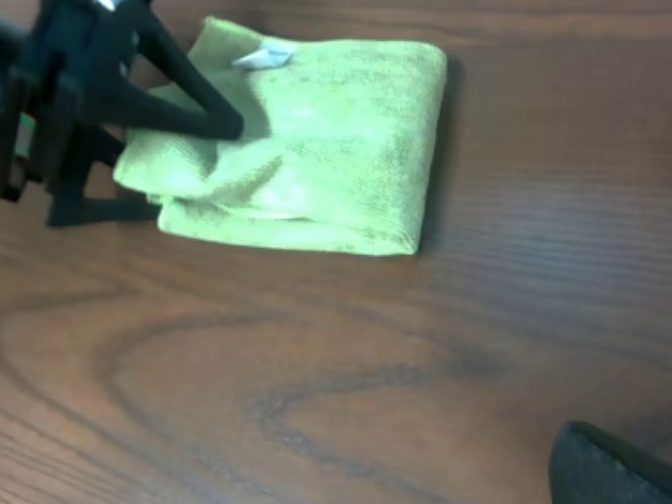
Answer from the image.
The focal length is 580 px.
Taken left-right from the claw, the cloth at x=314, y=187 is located 2.6 cm to the right.
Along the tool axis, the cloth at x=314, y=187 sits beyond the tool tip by 18.4 cm.
